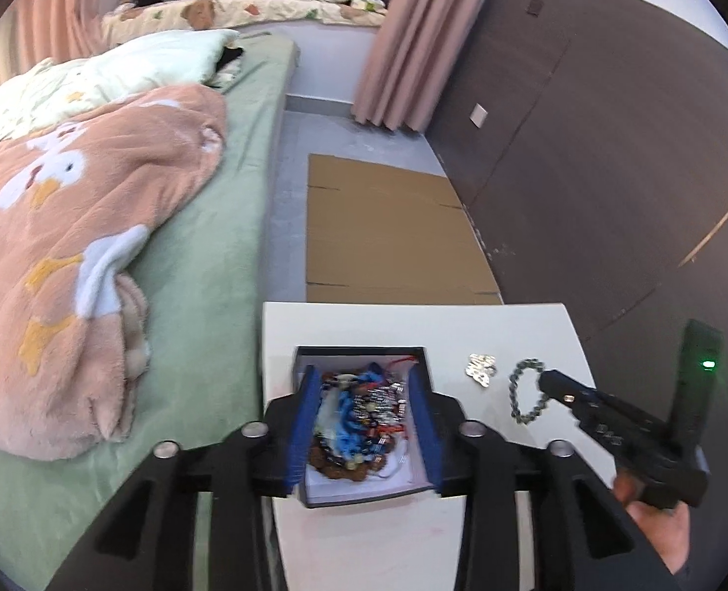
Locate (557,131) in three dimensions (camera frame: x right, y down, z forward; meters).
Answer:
(0.638, -0.542, 0.747)

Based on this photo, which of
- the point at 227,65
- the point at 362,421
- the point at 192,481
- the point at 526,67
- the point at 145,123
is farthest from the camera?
the point at 526,67

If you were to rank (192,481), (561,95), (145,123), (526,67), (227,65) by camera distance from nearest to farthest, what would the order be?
(192,481)
(145,123)
(227,65)
(561,95)
(526,67)

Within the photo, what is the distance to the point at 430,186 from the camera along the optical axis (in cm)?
133.3

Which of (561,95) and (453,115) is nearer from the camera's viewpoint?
(561,95)

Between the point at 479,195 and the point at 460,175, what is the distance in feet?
0.65

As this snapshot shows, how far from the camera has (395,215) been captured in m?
1.14

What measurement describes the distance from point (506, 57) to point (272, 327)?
1403 mm

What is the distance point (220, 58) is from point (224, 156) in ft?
1.36

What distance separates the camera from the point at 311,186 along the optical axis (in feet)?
3.65

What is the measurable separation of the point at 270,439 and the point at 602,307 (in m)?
0.88

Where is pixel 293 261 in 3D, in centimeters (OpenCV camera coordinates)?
(-21.3, -10.2, 89.9)

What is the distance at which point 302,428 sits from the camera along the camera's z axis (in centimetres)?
8.9

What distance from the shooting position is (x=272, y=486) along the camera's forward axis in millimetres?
65

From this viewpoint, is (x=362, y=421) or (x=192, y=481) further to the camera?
(x=362, y=421)

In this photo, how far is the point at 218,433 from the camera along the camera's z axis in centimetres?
21.9

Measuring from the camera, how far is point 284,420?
0.286 ft

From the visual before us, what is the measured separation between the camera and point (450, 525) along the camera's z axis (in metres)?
0.22

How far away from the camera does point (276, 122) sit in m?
0.56

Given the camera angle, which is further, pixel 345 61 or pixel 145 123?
pixel 345 61

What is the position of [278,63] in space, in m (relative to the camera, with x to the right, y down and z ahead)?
(-0.270, -0.740, 0.734)

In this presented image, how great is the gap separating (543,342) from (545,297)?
1.916 ft

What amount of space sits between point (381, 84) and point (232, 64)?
908 millimetres
